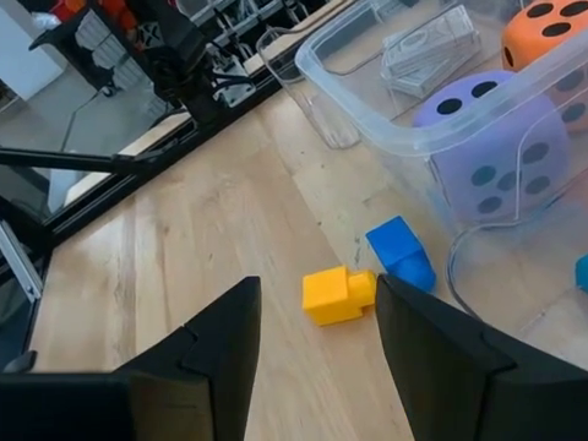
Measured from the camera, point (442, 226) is 0.329 m away.
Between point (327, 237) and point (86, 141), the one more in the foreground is point (327, 237).
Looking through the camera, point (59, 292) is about 0.561 m away.
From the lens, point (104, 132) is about 3.466 m away.
